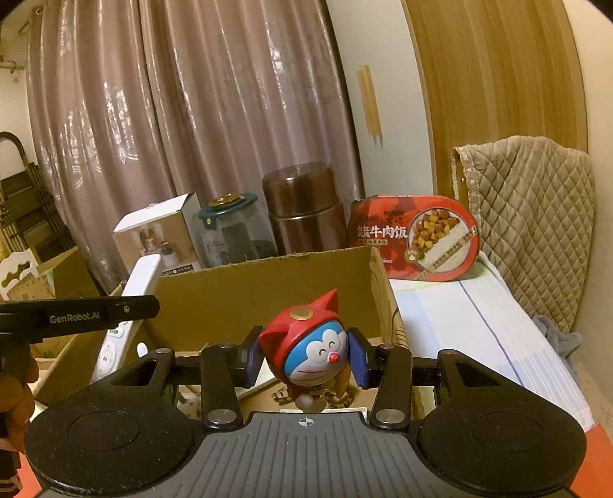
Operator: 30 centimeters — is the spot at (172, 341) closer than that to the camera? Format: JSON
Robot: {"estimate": false}
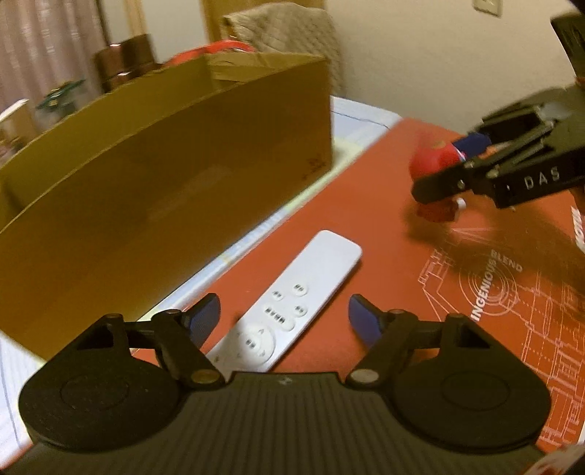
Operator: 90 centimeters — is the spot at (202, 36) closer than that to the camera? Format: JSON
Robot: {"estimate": true}
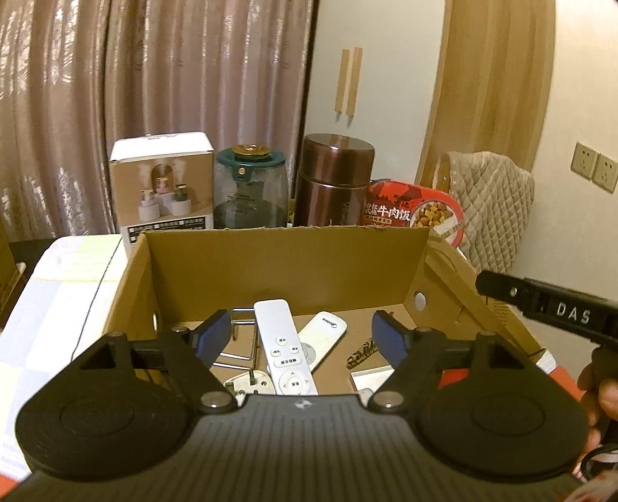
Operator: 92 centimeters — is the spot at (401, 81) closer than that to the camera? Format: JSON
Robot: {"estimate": true}
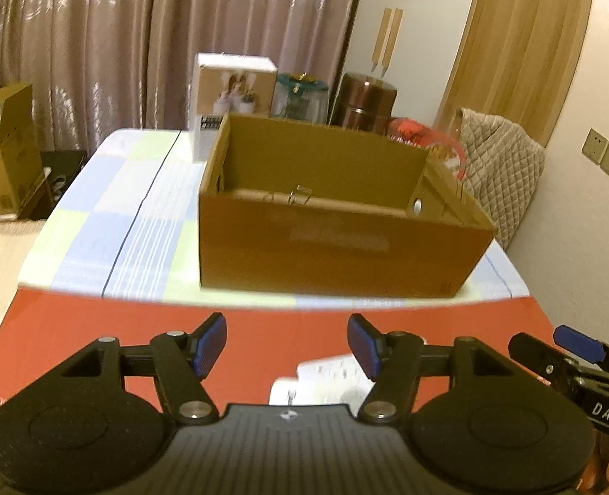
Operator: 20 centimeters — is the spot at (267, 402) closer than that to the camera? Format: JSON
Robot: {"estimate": false}
